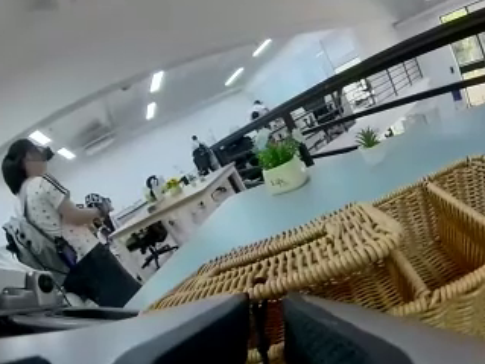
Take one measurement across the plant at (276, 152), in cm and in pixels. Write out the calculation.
Physical size ≈ 11.7 cm
Opposite edges: (258, 162), (296, 143)
Size in the image = √((296 - 258)² + (162 - 143)²) = 42 px
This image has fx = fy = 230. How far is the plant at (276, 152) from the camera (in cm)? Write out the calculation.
Distance from the camera = focal length × physical size / size in the image = 230 × 11.7 / 42 = 64.1 cm
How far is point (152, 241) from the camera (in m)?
2.607
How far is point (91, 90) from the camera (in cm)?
194.5
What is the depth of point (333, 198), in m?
0.461
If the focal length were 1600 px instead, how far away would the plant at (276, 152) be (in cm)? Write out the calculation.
Distance from the camera = focal length × physical size / size in the image = 1600 × 11.7 / 42 = 445.7 cm
